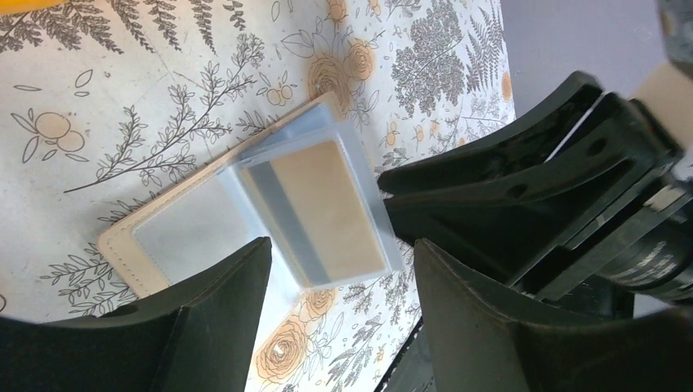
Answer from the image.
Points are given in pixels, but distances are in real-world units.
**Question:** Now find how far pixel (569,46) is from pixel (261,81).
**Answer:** Approximately 50.8 cm.

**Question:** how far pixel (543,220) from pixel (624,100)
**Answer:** Approximately 6.4 cm.

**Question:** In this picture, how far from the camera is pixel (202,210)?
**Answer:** Approximately 17.2 cm.

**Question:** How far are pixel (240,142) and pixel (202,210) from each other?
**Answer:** Approximately 4.2 cm.

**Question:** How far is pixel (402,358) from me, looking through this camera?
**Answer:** Approximately 31.8 cm.

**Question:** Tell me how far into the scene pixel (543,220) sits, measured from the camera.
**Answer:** Approximately 15.5 cm.

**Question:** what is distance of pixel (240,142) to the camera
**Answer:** Approximately 18.9 cm.

